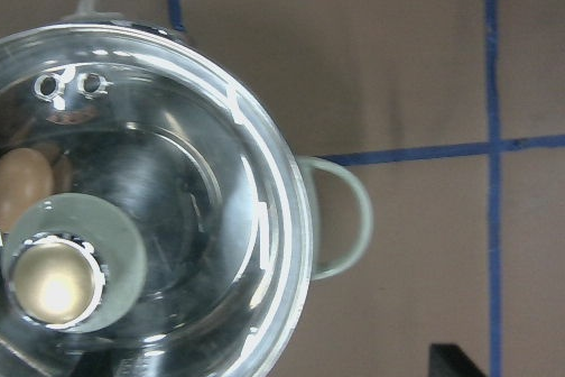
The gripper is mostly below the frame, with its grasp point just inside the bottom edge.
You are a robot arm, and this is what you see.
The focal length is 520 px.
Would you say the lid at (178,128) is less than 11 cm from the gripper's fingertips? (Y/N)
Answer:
N
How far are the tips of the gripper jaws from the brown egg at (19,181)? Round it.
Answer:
24 cm.
